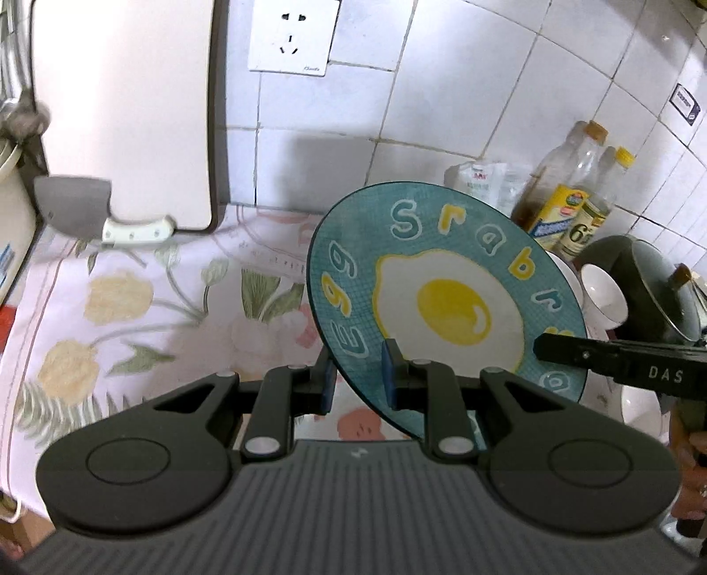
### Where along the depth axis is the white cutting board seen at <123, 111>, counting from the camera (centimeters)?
27.7 centimeters

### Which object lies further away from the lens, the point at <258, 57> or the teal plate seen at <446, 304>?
The point at <258, 57>

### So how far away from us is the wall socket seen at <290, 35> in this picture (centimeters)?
27.8 centimeters

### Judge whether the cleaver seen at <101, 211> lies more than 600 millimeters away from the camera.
No

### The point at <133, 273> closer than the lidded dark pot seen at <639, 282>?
Yes

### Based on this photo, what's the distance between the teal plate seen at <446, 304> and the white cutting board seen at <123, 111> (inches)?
15.6 inches

